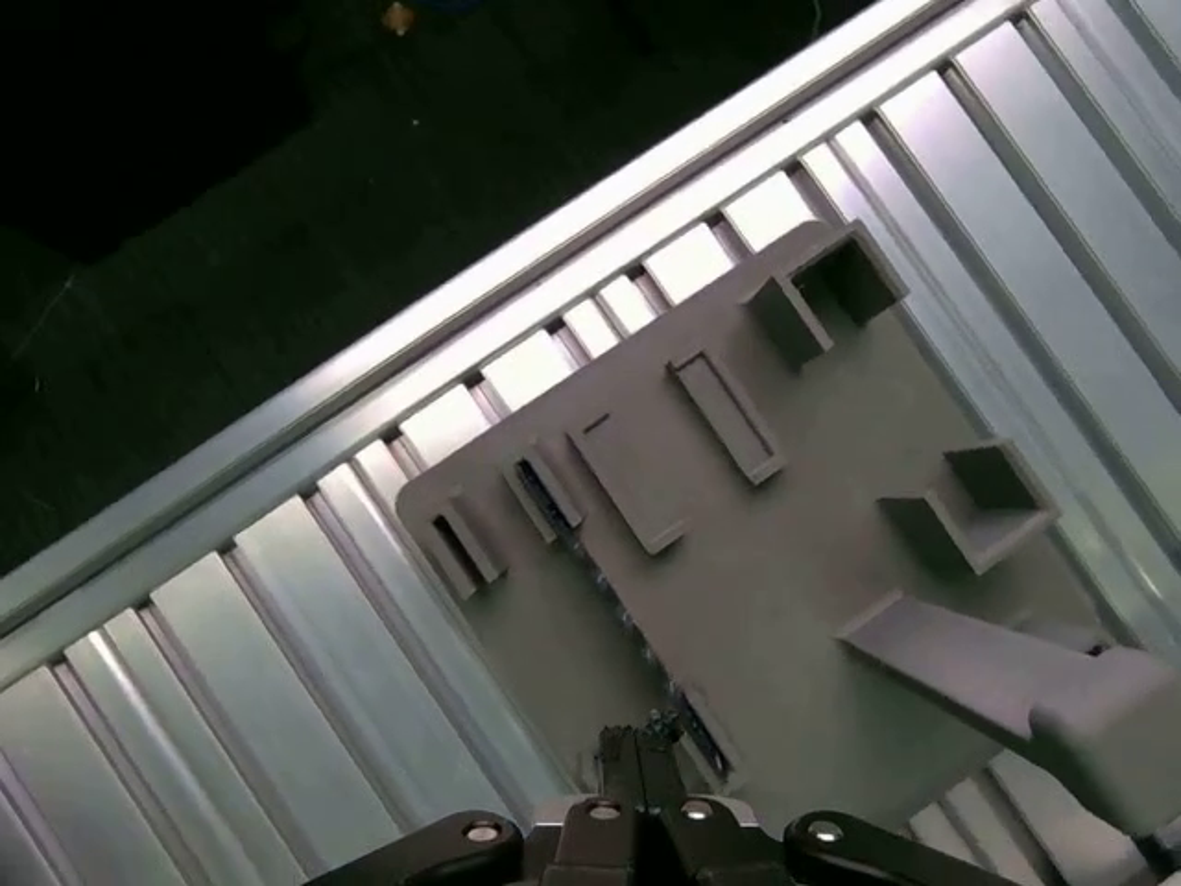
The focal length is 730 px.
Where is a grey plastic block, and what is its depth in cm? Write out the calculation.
Location: (694, 534)
Endpoints: (612, 347), (916, 810)
Span in the image = √((916 - 612)² + (810 - 347)²) = 554 px
True span ≈ 21.9 cm
Depth = focal length · true span / span in the image = 730 · 21.9 / 554 = 28.9 cm
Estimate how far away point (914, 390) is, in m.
0.29
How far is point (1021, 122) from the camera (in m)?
0.31
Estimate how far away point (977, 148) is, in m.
0.30
